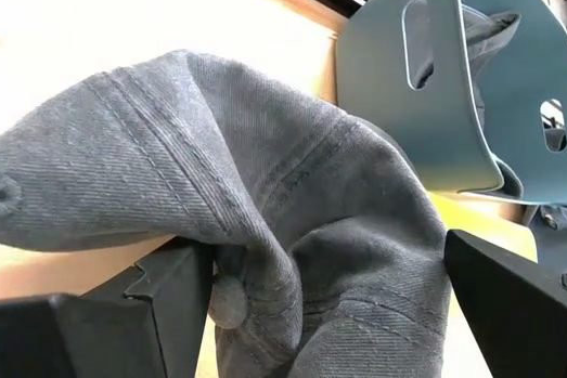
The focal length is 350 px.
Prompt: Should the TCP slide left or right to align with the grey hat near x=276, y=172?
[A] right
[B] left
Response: B

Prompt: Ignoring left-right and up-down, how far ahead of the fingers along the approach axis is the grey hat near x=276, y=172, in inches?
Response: 0.4 in

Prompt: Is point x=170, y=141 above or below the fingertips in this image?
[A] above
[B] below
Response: A

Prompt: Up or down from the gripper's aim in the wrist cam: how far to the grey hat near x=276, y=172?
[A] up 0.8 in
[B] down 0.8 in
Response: A

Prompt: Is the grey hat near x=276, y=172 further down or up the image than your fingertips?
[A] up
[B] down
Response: A

